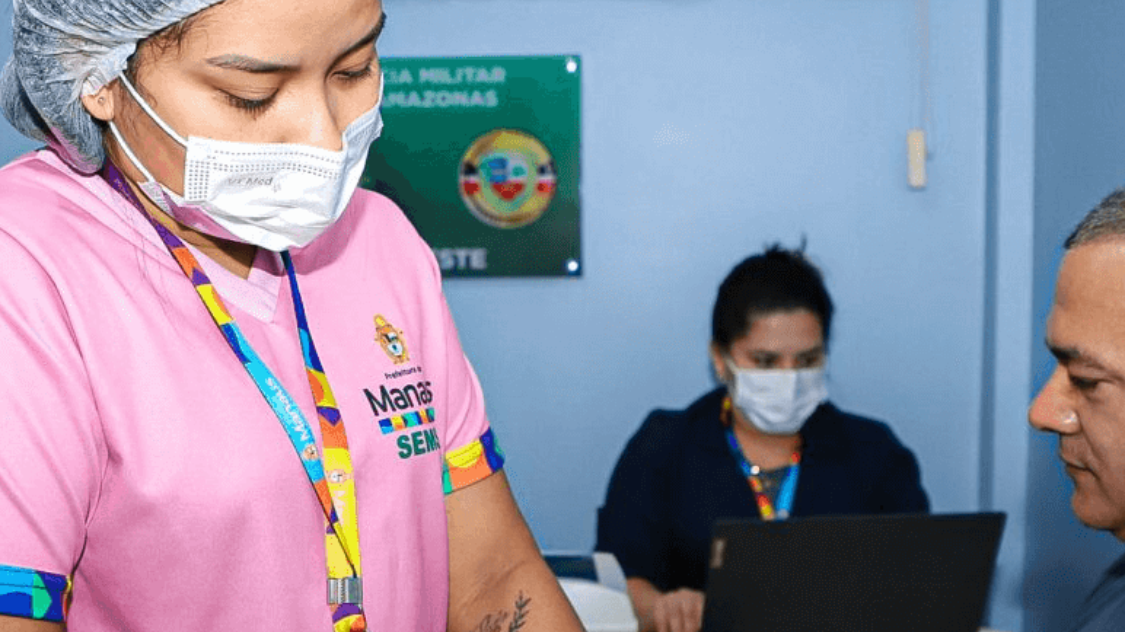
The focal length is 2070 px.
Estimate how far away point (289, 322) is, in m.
1.23
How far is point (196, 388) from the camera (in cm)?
114.0
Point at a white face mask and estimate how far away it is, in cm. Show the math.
Position in the image: (260, 184)
Edges: (137, 184), (359, 181)
Span in pixels = sqrt((359 - 137)**2 + (184 - 181)**2) = 222 px
Actual span ~ 12.7 cm
Distance from the camera = focal length * actual span / span in pixels = 2070 * 12.7 / 222 = 118.4 cm
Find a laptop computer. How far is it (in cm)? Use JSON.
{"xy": [838, 602], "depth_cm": 211.5}
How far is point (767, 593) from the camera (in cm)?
208.3
